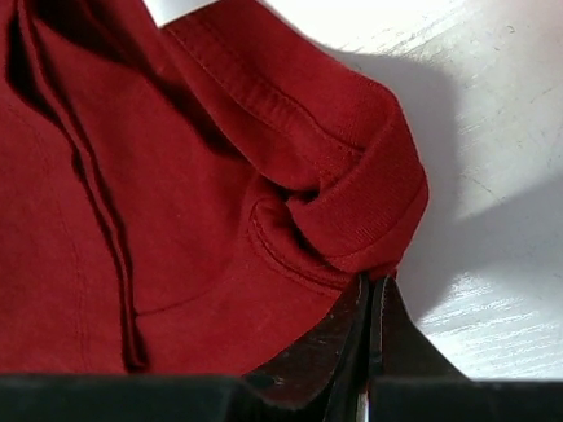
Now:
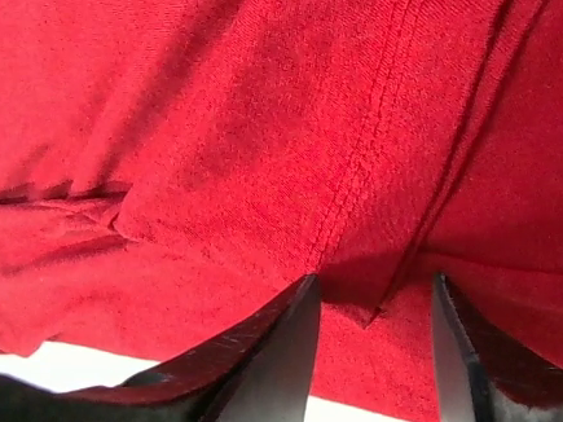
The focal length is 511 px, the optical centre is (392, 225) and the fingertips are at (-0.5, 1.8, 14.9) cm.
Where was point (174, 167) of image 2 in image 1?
out of view
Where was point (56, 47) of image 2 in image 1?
out of view
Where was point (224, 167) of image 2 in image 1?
[10, 308]
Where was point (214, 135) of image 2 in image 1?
out of view
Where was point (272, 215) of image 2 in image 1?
[51, 328]
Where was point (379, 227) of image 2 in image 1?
[103, 306]
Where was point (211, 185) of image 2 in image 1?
[9, 323]
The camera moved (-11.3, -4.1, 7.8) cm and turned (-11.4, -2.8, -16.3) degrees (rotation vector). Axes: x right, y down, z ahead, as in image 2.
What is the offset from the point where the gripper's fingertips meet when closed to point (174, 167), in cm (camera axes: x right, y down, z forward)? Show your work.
In image 1: out of view, so can't triangulate
Depth by eye ≈ 16.2 cm
Right of the camera = (x − centre x) × depth / focal length = (174 − 392) × 16.2 / 511 = -6.9 cm
Down from the camera = (y − centre y) × depth / focal length = (167 − 225) × 16.2 / 511 = -1.8 cm
Offset = (right, down, depth) − fingertips = (-6.9, -1.8, 16.2) − (-0.5, 1.8, 14.9) = (-6.4, -3.6, 1.3) cm
Is that point where the fingertips would close? no
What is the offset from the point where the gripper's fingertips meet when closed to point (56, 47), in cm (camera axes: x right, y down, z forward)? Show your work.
In image 1: out of view, so can't triangulate
Depth by eye ≈ 18.0 cm
Right of the camera ≈ -12.0 cm
Down from the camera ≈ -6.4 cm
Offset = (right, down, depth) − fingertips = (-12.0, -6.4, 18.0) − (-0.5, 1.8, 14.9) = (-11.5, -8.2, 3.1) cm
Is that point where the fingertips would close? no
